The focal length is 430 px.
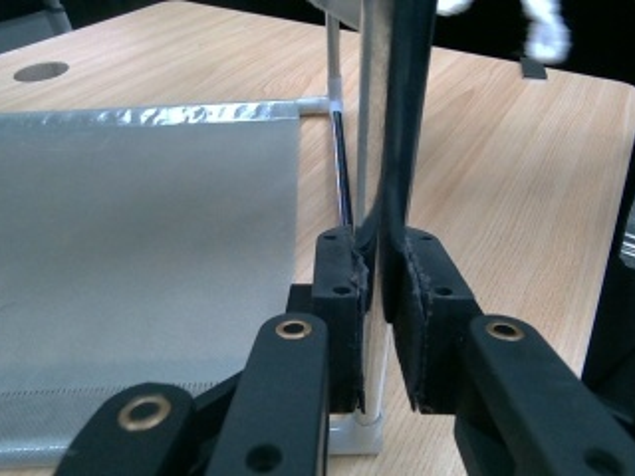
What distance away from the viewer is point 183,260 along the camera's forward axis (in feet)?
0.759

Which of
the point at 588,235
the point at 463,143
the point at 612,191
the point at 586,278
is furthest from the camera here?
the point at 463,143

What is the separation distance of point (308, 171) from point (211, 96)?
148 mm

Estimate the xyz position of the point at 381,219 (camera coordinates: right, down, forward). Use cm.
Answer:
(1.2, -0.4, 8.3)

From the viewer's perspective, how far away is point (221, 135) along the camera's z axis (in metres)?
0.328

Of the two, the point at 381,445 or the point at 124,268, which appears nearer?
the point at 381,445

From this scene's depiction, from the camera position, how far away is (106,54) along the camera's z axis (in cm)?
45.9

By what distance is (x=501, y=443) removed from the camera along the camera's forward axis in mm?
65

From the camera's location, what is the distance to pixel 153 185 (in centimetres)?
28.3

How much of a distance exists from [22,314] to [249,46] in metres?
0.357

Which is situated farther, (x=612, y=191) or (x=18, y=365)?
(x=612, y=191)

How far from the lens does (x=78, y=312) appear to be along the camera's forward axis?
209 mm

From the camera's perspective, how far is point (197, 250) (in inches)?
9.32

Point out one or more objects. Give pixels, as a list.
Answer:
- silvery mesh shelf (98,278)

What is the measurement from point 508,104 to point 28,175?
1.206 ft

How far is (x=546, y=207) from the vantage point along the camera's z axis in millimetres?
253

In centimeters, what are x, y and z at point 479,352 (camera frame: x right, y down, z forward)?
(2.5, 1.8, 6.7)

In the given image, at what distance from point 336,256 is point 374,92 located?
0.036 m
